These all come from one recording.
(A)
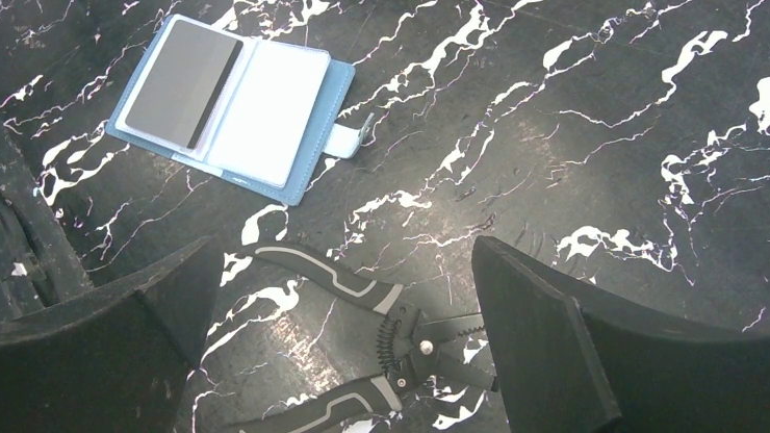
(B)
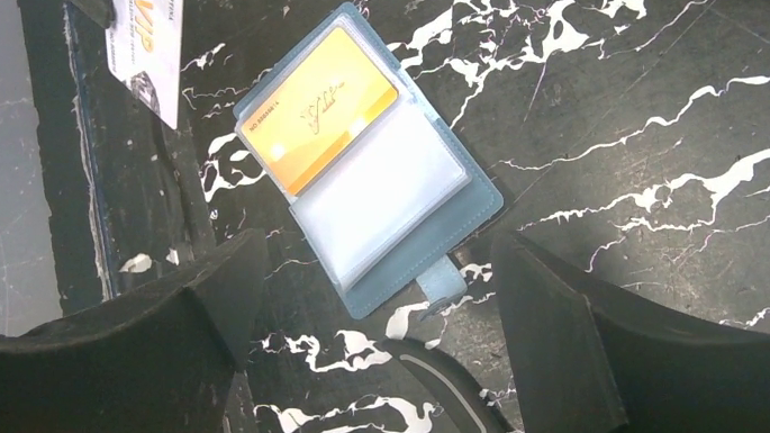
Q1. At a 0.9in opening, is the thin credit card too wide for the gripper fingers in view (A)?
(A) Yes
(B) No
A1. A

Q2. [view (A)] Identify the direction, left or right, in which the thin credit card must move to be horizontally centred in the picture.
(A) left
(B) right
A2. B

